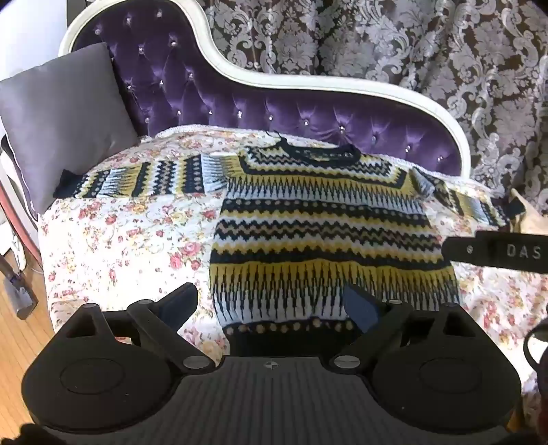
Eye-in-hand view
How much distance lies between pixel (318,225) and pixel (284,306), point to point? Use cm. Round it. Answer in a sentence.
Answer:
A string stretched from pixel (318,225) to pixel (284,306) would measure 15 cm.
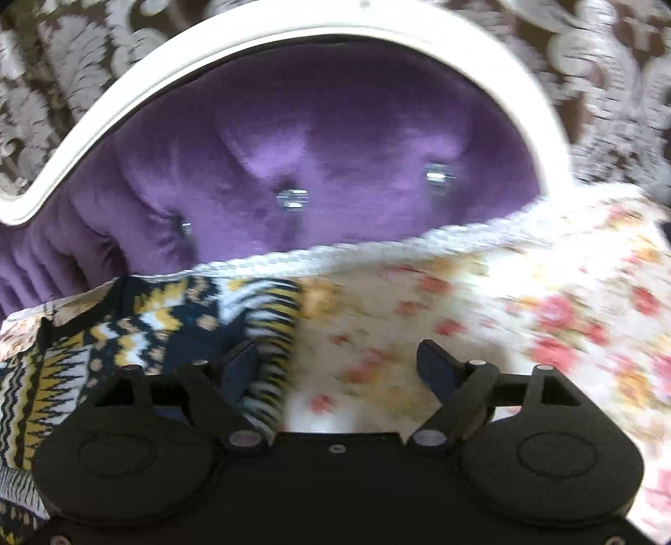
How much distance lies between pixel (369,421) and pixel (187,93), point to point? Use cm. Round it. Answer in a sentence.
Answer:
A string stretched from pixel (369,421) to pixel (187,93) would measure 22 cm.
